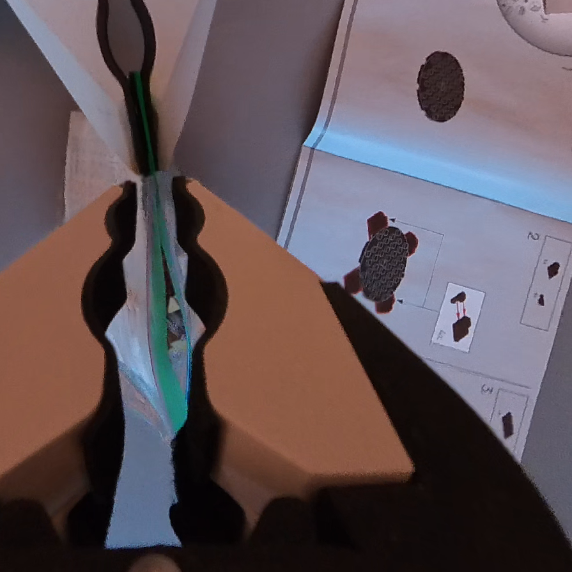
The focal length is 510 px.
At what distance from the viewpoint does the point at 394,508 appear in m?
0.069

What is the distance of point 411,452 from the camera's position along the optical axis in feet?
0.247

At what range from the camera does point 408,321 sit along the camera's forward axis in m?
0.334

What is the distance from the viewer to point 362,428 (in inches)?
3.02

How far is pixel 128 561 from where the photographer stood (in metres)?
0.053

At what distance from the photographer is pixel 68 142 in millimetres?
265

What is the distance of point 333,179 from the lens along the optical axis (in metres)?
0.311

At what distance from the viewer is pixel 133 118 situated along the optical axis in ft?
0.423

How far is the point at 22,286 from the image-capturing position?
0.285 feet
